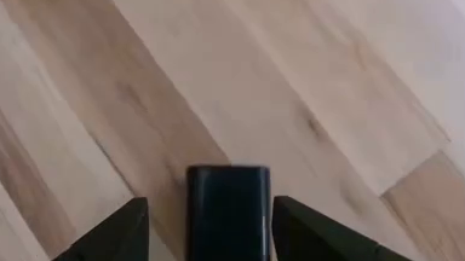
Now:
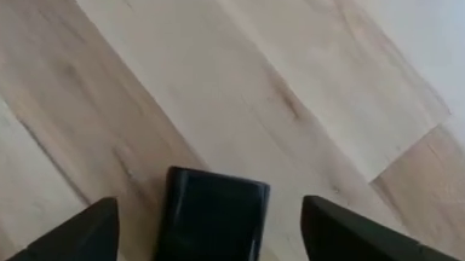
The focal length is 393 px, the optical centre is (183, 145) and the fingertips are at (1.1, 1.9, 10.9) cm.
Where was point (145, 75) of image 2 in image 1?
[191, 95]
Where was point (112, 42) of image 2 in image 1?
[164, 67]
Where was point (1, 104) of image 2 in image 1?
[72, 114]
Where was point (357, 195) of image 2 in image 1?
[366, 206]
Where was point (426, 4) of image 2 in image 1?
[431, 47]
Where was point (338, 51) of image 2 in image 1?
[353, 83]
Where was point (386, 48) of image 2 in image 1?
[395, 83]
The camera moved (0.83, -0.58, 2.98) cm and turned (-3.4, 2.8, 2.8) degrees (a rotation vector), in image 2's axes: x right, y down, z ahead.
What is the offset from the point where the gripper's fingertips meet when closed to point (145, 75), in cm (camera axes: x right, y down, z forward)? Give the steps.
Match in image 1: (191, 95)
Lens distortion: small
Corrected for the turn = (191, 95) rotated by (3.4, -2.8, -2.8) degrees = (169, 71)
Disparity in x = 169 − 145 = 24 px
Pixels from centre = 169 − 183 = -14 px
Depth = (focal length × move right − pixels from centre × move ahead) ÷ disparity = (393 × 0.83 − (-14) × 2.98) ÷ 24 = (326.19 − (-41.72)) ÷ 24 = 367.91 ÷ 24 = 15.3 cm
Right of the camera = (x − centre x) × depth ÷ focal length = (145 − 183) × 15.3 ÷ 393 = -1.5 cm
Down from the camera = (y − centre y) × depth ÷ focal length = (75 − 145) × 15.3 ÷ 393 = -2.7 cm
From the fingertips = (right, down, depth) − fingertips = (-1.5, -2.7, 15.3) − (1.1, 1.9, 10.9) = (-2.6, -4.6, 4.4) cm
Would closing now pinch that exact spot? no
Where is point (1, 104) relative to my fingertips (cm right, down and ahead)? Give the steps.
Match in image 1: (72, 114)
Lens distortion: small
Corrected for the turn = (72, 114) rotated by (3.4, -2.8, -2.8) degrees = (48, 96)
Disparity in x = 48 − 1 = 47 px
Pixels from centre = 48 − 183 = -135 px
Depth = (focal length × move right − pixels from centre × move ahead) ÷ disparity = (393 × 0.83 − (-135) × 2.98) ÷ 47 = (326.19 − (-402.3)) ÷ 47 = 728.49 ÷ 47 = 15.5 cm
Right of the camera = (x − centre x) × depth ÷ focal length = (1 − 183) × 15.5 ÷ 393 = -7.2 cm
Down from the camera = (y − centre y) × depth ÷ focal length = (104 − 145) × 15.5 ÷ 393 = -1.6 cm
From the fingertips = (right, down, depth) − fingertips = (-7.2, -1.6, 15.5) − (1.1, 1.9, 10.9) = (-8.3, -3.5, 4.6) cm
Would closing now pinch that exact spot? no
